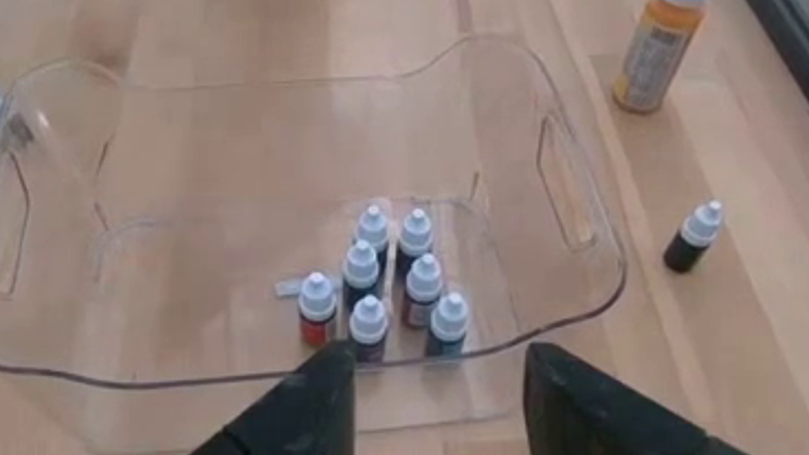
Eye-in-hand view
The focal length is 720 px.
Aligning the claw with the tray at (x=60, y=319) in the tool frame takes 17.0 cm left and 9.5 cm down.
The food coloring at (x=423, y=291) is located 24.9 cm from the end effector's fingertips.
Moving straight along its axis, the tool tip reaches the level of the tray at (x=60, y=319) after 24.2 cm.
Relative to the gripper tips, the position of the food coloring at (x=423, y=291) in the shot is higher.
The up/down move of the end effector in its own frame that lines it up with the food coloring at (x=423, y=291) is 7.7 cm down.
